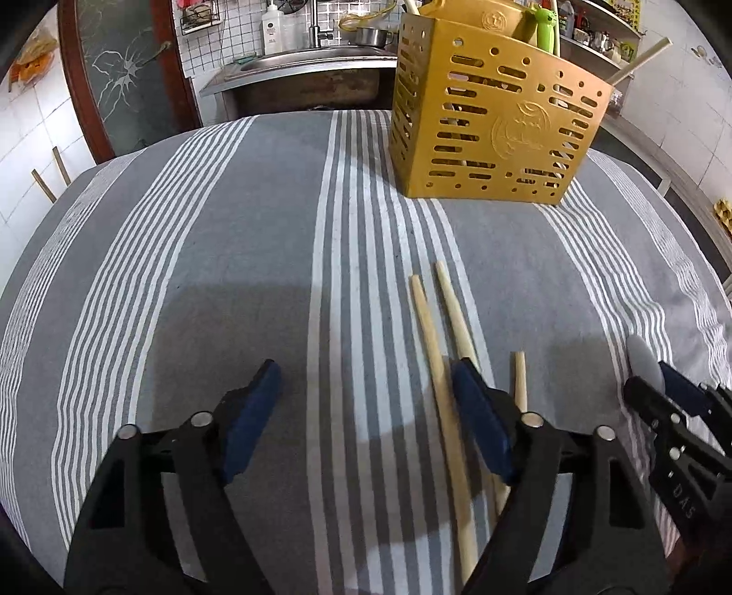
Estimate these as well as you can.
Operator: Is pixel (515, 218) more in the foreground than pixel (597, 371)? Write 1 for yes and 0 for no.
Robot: 0
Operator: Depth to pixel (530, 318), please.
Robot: around 0.137 metres
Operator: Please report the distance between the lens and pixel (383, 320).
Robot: around 0.136 metres
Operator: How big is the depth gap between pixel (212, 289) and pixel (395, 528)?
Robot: around 0.060 metres
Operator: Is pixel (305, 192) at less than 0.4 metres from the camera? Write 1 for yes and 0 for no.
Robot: 1
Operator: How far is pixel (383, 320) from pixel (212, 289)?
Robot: around 0.096 metres
